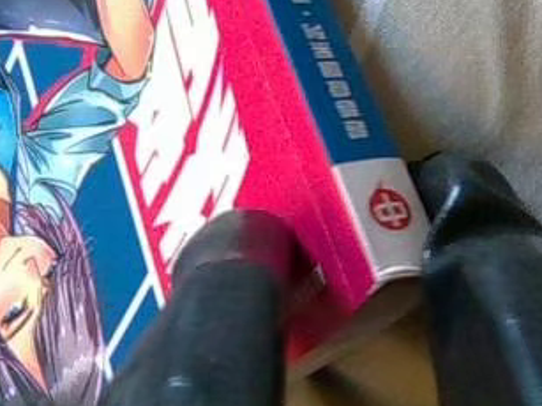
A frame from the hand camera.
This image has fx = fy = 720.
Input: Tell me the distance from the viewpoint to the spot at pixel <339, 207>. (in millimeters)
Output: approx. 92 millimetres
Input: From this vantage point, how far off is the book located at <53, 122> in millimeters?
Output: approx. 173 millimetres
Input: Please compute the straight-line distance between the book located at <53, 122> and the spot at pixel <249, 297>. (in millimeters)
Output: approx. 117 millimetres
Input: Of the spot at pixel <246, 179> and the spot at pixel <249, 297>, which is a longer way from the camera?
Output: the spot at pixel <246, 179>
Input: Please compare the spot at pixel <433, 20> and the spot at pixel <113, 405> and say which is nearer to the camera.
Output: the spot at pixel <113, 405>
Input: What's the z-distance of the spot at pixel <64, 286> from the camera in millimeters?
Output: approx. 165 millimetres
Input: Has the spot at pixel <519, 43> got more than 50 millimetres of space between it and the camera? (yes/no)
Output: yes
